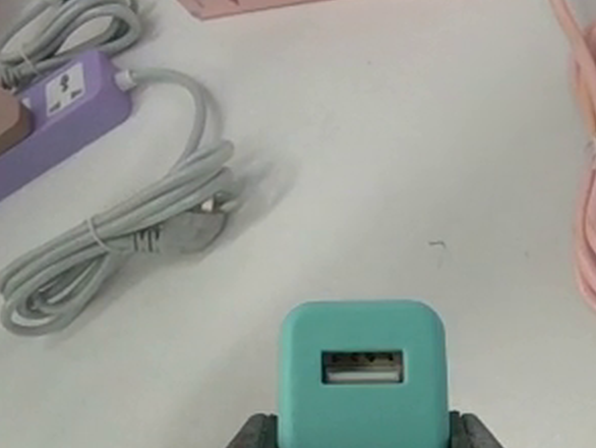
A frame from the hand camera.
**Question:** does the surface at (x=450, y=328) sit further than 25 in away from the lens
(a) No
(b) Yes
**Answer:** a

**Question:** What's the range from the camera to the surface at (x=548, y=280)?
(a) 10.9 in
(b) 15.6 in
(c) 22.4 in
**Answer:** b

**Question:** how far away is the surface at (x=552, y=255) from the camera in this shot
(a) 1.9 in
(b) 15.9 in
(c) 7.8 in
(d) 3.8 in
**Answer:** b

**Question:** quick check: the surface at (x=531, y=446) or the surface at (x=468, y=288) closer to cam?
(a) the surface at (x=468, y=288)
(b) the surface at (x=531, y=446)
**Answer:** b

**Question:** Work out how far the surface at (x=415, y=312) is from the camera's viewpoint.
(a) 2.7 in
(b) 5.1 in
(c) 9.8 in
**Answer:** b

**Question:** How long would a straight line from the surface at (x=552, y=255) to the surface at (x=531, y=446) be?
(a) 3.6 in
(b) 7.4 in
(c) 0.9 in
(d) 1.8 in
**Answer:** a

